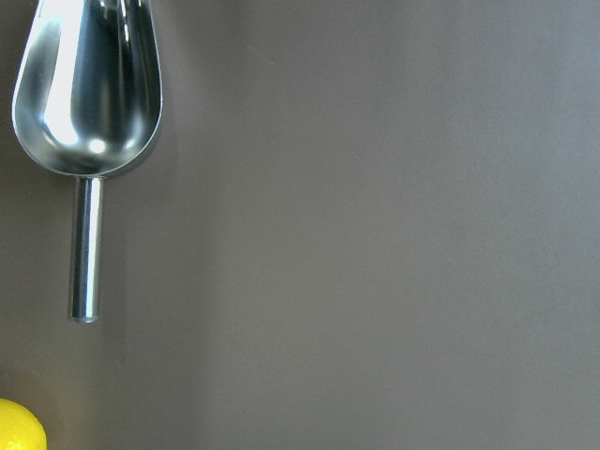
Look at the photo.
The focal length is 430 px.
* **the point at (528, 359) distance from the point at (563, 342) (cm):** 3
* **viewer distance to the point at (168, 16) (cm):** 31
* **the point at (63, 40) to the point at (88, 106) straight line (cm):** 5
* **more distant: the point at (63, 40) or the point at (528, 359):** point at (528, 359)
* **the point at (563, 342) depth (from camera) (cm):** 34
* **distance from camera to the point at (104, 298) (cm):** 33
